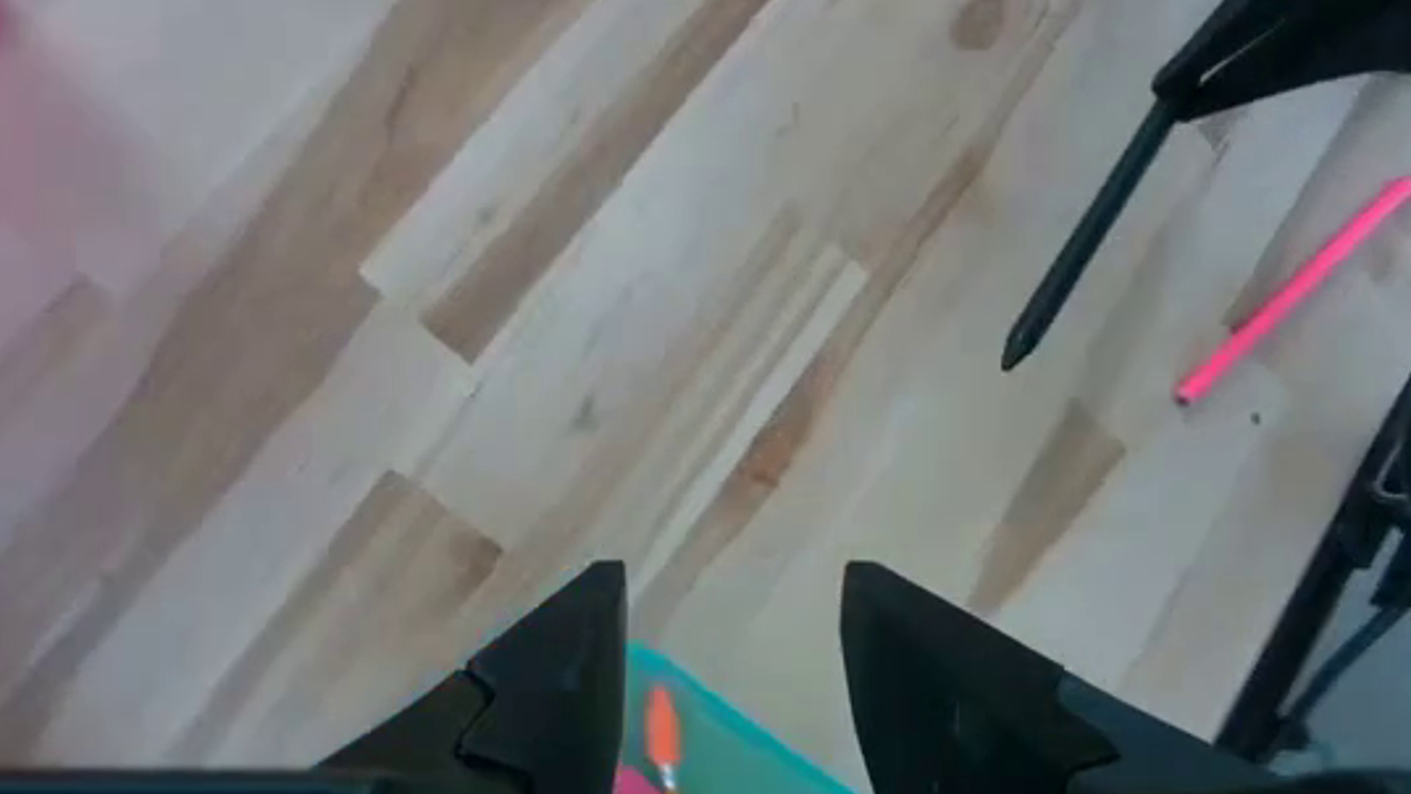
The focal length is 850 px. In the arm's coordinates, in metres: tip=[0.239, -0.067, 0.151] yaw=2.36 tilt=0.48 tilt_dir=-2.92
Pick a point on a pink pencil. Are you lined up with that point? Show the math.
Pink pencil: pixel (1404, 187)
Spot straight below the gripper: (560, 544)
Offset right in the image: about 0.368 m
Offset up in the image: about 0.150 m
Image right, in the arm's axes = (cos(yaw), sin(yaw)) = (cos(2.36), sin(2.36)) = (-0.710, 0.704)
Image up, in the arm's axes = (-sin(yaw), cos(yaw)) = (-0.704, -0.710)
Move = offset right * image right + offset up * image up = 0.368 * (-0.710, 0.704) + 0.150 * (-0.704, -0.710) = (-0.367, 0.153) m
Goal = tip + move = (0.239, -0.067) + (-0.367, 0.153) = (-0.128, 0.086) m
Distance to move = sqrt((-0.367)^2 + 0.153^2) = 0.398 m
Lined up (within 0.02 m)? 0.398 >= 0.02, so no
